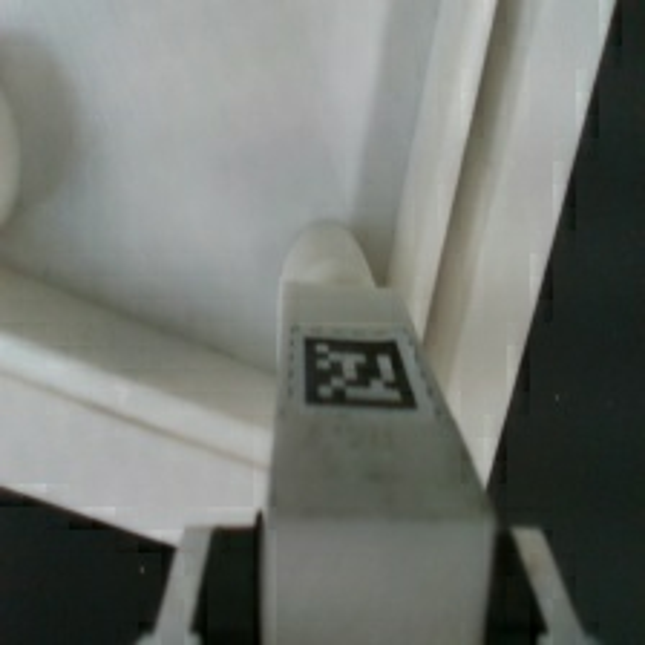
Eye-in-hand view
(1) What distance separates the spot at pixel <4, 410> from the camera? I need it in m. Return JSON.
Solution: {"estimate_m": 0.126}
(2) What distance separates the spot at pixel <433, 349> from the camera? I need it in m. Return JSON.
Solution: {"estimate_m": 0.137}
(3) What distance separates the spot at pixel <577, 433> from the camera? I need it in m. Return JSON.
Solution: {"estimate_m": 0.178}
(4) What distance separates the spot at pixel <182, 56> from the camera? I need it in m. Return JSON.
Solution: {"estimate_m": 0.137}
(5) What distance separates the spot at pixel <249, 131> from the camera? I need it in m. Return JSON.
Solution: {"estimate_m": 0.143}
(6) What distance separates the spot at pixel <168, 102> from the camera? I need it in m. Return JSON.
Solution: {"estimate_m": 0.139}
